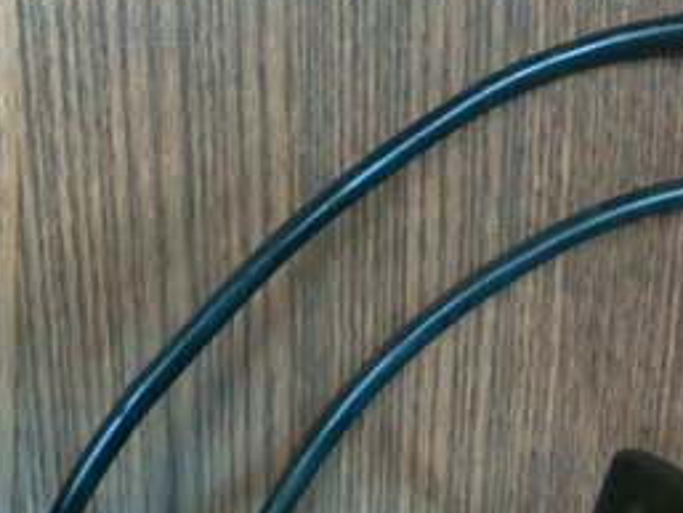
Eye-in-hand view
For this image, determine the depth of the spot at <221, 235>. approx. 11.0 centimetres
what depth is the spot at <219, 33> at approx. 10.3 centimetres
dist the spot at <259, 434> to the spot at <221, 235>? approx. 2.8 centimetres
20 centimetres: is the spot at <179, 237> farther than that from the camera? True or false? false
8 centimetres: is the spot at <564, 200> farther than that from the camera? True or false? true
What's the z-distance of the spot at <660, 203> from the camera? approx. 11.5 centimetres
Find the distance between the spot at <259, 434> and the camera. approx. 11.8 centimetres
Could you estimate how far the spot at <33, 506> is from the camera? approx. 11.5 centimetres
